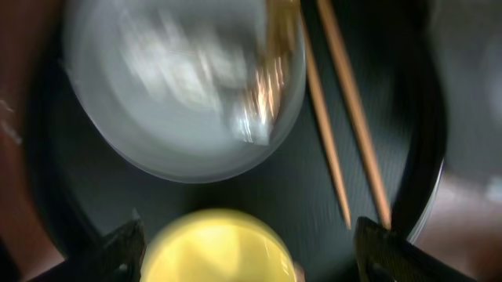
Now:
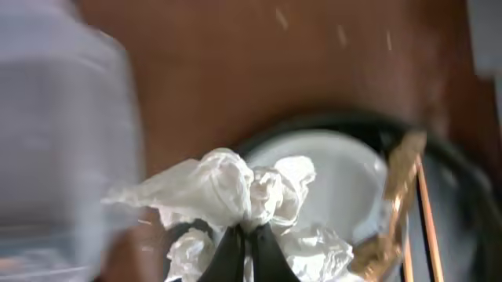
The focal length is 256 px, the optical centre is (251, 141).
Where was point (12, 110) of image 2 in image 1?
out of view
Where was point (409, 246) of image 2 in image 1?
[320, 97]
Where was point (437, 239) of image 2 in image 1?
[350, 85]
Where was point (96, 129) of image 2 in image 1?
out of view
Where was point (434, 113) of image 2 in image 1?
out of view
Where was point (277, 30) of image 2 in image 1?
out of view
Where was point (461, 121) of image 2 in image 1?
out of view
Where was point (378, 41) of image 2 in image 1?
out of view
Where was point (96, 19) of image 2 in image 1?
out of view
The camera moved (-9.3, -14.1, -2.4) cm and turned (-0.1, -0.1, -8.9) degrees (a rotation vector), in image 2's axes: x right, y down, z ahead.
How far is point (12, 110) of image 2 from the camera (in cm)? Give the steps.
In image 1: out of view, so can't triangulate
Estimated depth ≈ 23.0 cm
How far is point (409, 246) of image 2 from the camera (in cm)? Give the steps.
In image 1: (320, 97)
Lens distortion: small
Without the rotation = (320, 97) rotated by (0.1, 0.1, 8.9) degrees = (327, 108)
Disparity in y = 108 - 246 = -138 px
Pixels from centre = 108 - 141 = -33 px
Depth = (focal length × move down - pixels from centre × move ahead) / disparity = (256 × (-14.1) - (-33) × (-2.4)) / (-138) = (-3609.6 - 79.2) / (-138) = -3688.8 / (-138) = 26.7 cm
